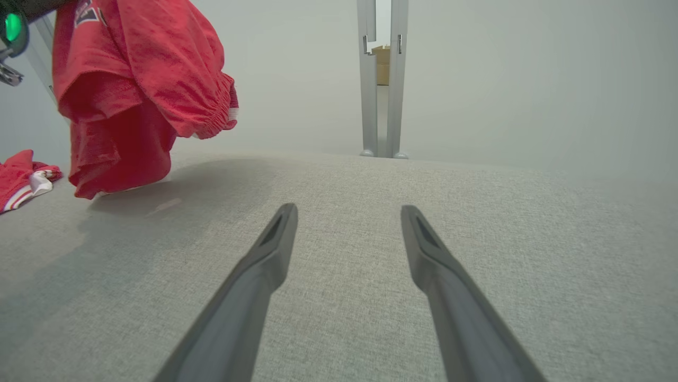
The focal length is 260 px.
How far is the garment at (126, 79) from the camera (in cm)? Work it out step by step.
Physical size ≈ 13.1 cm
Edge pixels: (56, 100), (223, 51)
Size in the image = √((223 − 56)² + (100 − 51)²) = 174 px
Depth = focal length × physical size ÷ size in the image = 260 × 13.1 ÷ 174 = 19.6 cm
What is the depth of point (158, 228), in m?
0.259
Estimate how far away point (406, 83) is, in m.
0.568
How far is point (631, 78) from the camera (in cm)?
45.1
